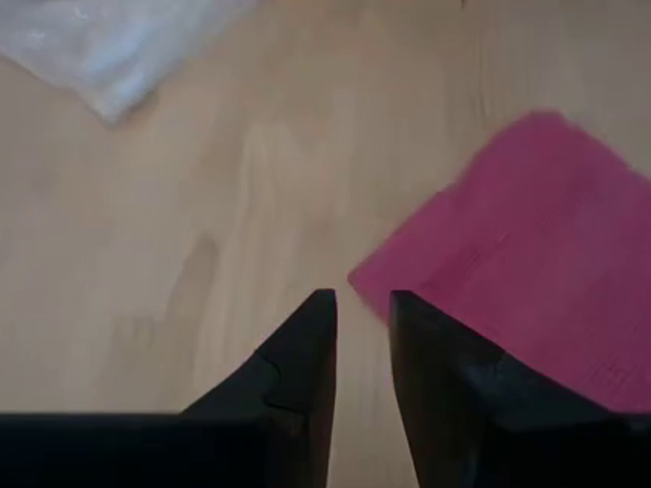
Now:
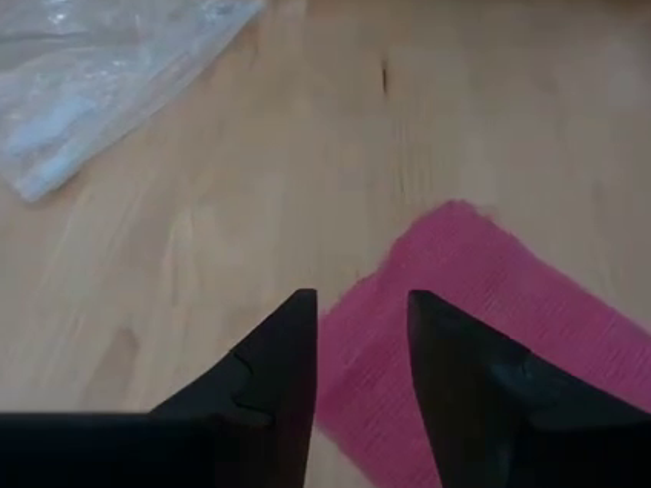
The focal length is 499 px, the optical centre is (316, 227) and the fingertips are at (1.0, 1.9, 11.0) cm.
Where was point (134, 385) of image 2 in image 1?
[216, 290]
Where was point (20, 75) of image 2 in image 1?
out of view
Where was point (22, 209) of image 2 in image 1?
[102, 129]
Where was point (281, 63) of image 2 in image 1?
out of view
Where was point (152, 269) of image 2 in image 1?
[228, 184]
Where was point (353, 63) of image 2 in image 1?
out of view
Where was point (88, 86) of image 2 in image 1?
[156, 5]
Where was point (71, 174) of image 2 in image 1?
[146, 91]
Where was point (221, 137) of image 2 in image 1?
[289, 54]
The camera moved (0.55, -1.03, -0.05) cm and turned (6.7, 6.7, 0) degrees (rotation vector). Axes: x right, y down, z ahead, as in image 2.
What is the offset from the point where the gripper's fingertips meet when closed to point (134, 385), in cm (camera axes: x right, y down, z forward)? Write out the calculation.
Same point in image 1: (216, 290)
Lens distortion: small
Corrected for the turn = (216, 290) rotated by (-6.7, -6.7, 0) degrees = (150, 354)
Disparity in y = 354 - 385 = -31 px
Pixels from centre = 354 - 227 = 127 px
Depth = (focal length × move down - pixels from centre × move ahead) / disparity = (499 × (-1.03) - 127 × (-0.05)) / (-31) = (-513.97 - (-6.35)) / (-31) = -507.62 / (-31) = 16.4 cm
Right of the camera = (x - centre x) × depth / focal length = (134 - 316) × 16.4 / 499 = -6.0 cm
Down from the camera = (y - centre y) × depth / focal length = (385 - 227) × 16.4 / 499 = 5.2 cm
Offset = (right, down, depth) - fingertips = (-6.0, 5.2, 16.4) - (1.0, 1.9, 11.0) = (-7.0, 3.3, 5.4) cm
If I closed now, would that point be between the fingertips? no
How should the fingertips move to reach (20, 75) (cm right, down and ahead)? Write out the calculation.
Same point in image 1: out of view, so can't triangulate
Estimated depth ≈ 25.0 cm
Right of the camera ≈ -15.0 cm
Down from the camera ≈ -7.7 cm
Offset = (right, down, depth) - fingertips = (-15.0, -7.7, 25.0) - (1.0, 1.9, 11.0) = (-16.0, -9.6, 14.0) cm
If I closed now, would that point be between the fingertips? no
